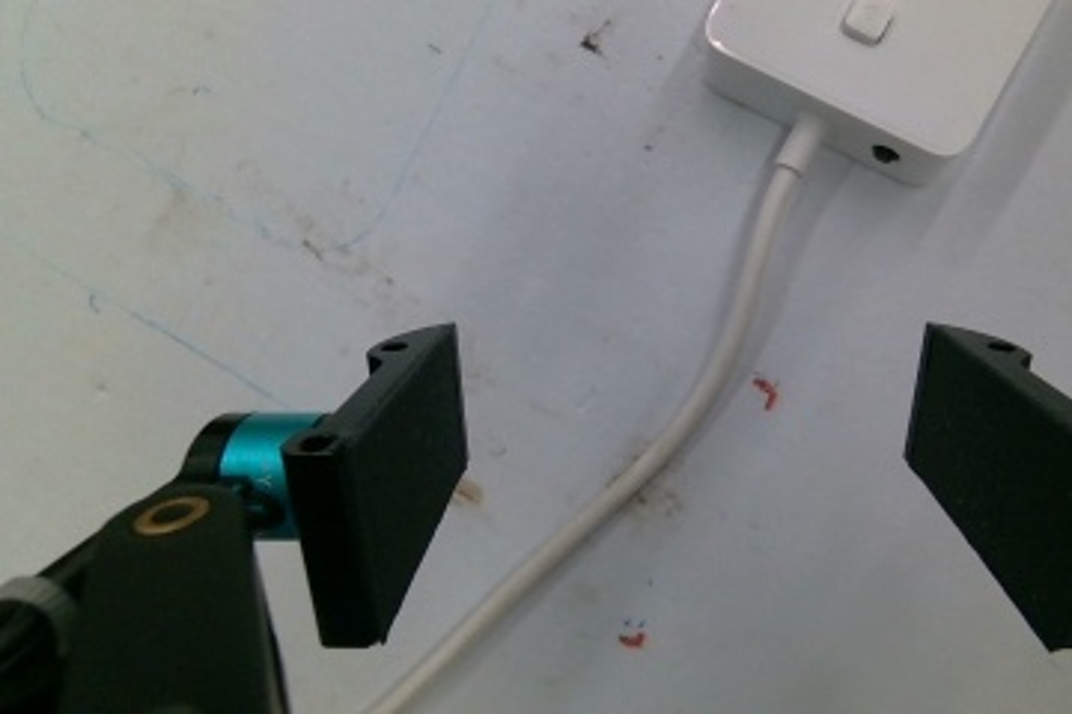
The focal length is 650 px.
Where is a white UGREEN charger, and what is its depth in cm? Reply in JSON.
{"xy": [897, 66], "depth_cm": 18.5}
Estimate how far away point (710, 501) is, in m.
0.215
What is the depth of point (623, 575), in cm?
21.8
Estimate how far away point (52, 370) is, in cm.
25.1
